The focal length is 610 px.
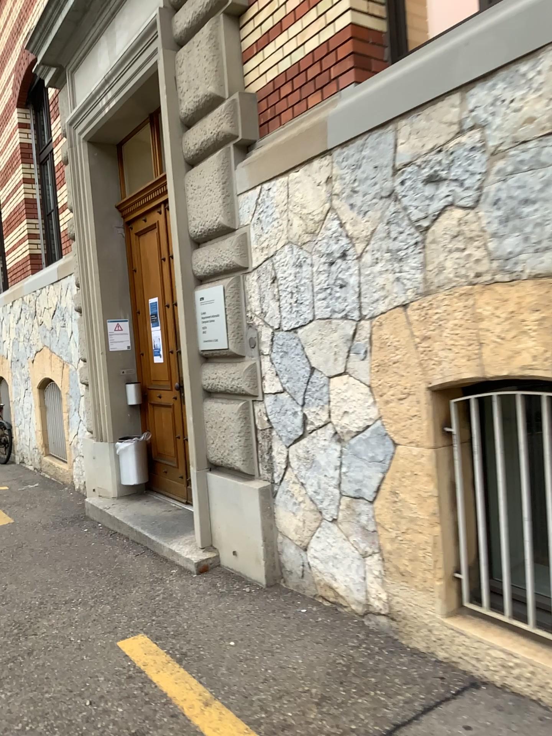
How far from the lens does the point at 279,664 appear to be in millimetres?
2766

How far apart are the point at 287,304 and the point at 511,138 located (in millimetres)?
1532

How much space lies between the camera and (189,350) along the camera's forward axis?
4.06m

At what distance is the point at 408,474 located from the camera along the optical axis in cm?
273

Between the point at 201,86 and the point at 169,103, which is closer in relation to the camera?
the point at 201,86

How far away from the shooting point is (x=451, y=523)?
2.73m

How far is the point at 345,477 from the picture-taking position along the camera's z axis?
310 cm

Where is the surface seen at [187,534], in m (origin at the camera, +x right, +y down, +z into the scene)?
(-0.66, 1.31, 4.59)

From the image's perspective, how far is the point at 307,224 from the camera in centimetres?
319

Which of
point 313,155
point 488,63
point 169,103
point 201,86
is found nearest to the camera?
point 488,63

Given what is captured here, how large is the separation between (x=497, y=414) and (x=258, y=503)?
1.50 metres

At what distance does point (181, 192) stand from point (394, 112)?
174 cm

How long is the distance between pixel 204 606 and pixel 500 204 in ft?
8.67

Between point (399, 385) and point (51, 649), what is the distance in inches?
88.5

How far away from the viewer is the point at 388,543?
9.45 feet

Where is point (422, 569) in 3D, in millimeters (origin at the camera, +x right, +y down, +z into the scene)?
(651, 922, 2697)

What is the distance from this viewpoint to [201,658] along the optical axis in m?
2.89

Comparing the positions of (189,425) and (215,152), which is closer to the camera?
(215,152)

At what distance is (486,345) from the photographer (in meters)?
2.34

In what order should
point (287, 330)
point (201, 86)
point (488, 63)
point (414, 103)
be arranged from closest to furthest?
point (488, 63)
point (414, 103)
point (287, 330)
point (201, 86)

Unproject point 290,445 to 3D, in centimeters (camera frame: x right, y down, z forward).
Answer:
(9, 49, 349)

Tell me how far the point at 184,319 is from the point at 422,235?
1932 millimetres

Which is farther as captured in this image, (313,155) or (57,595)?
(57,595)
